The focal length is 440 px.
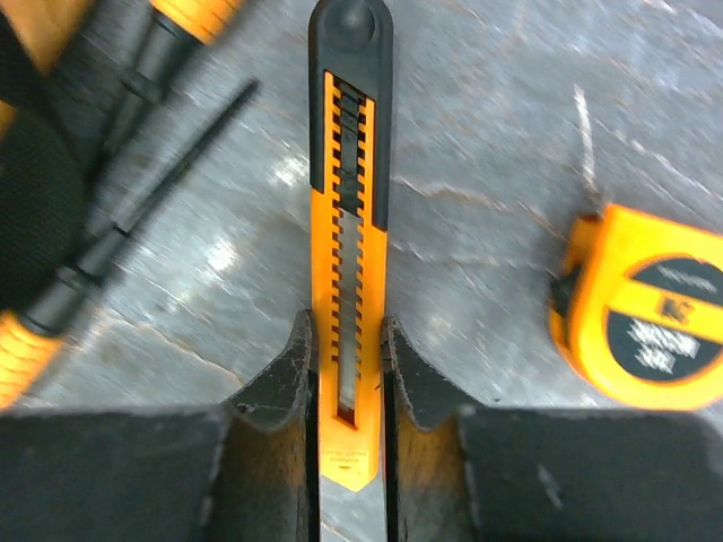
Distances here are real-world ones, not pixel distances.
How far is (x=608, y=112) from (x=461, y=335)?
0.289 ft

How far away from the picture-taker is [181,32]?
12.8 centimetres

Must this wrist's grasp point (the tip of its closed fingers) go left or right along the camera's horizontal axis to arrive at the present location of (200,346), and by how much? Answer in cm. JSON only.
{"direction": "left", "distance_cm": 5.5}

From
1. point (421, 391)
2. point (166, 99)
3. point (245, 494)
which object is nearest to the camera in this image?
point (245, 494)

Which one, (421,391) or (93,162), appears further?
(93,162)

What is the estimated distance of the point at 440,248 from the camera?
5.94 inches

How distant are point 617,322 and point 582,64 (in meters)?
0.082

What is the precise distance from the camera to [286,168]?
0.484 feet

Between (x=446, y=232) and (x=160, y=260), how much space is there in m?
0.099

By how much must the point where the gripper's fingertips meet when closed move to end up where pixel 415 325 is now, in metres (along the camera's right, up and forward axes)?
(0.022, -0.001, 0.006)

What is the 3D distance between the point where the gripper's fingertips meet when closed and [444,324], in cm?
3.2

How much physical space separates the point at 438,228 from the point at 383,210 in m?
0.025

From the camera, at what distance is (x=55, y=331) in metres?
0.144

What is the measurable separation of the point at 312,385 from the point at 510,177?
0.326 ft

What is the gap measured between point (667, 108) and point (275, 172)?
130 millimetres

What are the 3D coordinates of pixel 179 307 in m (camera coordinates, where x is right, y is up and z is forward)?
(-0.064, -0.012, 0.156)

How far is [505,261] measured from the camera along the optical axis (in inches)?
5.95

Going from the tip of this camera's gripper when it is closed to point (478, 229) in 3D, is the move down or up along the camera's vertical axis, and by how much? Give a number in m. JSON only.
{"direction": "up", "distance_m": 0.032}

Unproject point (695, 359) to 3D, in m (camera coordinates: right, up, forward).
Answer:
(0.103, -0.027, 0.134)

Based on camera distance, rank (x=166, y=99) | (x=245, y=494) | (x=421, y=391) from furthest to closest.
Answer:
1. (x=166, y=99)
2. (x=421, y=391)
3. (x=245, y=494)

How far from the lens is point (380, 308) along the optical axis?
142 mm

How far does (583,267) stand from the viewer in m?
0.137

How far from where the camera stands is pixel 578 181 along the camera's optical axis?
0.147 m

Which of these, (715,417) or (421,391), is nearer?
(421,391)

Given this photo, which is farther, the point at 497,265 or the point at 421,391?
the point at 497,265

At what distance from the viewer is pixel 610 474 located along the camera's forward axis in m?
0.032

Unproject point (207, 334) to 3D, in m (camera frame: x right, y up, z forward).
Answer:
(-0.054, -0.022, 0.157)
